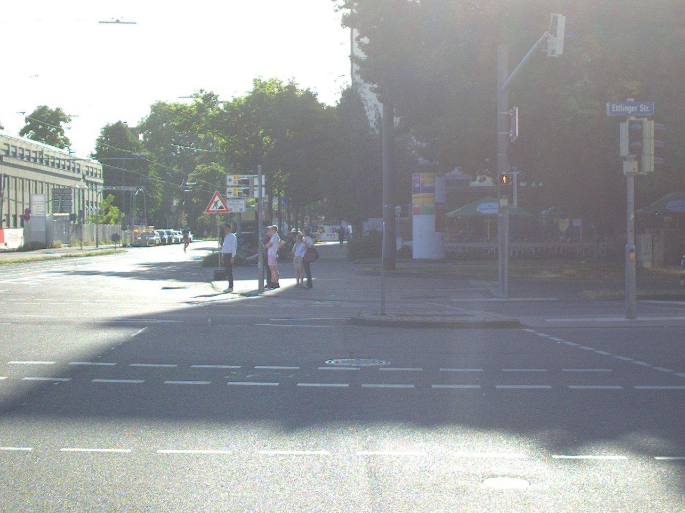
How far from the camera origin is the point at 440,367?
1851cm

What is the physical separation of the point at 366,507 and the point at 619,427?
177 inches

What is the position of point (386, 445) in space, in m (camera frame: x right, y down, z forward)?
(0.33, 1.39, 11.96)

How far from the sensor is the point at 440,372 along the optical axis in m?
18.0

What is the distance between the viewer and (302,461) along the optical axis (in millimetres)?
11043

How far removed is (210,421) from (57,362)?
220 inches

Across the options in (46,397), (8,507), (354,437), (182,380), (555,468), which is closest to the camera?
(8,507)

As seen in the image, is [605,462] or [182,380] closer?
[605,462]

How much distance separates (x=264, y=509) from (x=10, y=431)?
12.6 ft

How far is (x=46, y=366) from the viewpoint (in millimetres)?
17809

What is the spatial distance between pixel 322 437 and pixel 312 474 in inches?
72.0

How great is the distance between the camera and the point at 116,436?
40.2ft

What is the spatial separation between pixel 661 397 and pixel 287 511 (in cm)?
739

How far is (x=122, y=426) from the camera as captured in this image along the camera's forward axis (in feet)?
42.4

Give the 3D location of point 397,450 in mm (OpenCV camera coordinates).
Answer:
(395, 1395, 11682)

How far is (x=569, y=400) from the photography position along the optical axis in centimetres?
1535

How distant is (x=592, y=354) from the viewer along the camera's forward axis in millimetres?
20003

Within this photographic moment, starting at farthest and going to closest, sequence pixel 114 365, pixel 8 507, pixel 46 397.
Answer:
pixel 114 365 > pixel 46 397 > pixel 8 507

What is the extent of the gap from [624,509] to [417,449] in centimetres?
263

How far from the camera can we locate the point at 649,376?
17636 millimetres

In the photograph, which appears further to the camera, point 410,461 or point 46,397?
point 46,397

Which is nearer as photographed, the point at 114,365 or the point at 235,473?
the point at 235,473

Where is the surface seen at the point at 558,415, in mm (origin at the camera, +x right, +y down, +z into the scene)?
(1882, 1380, 14045)
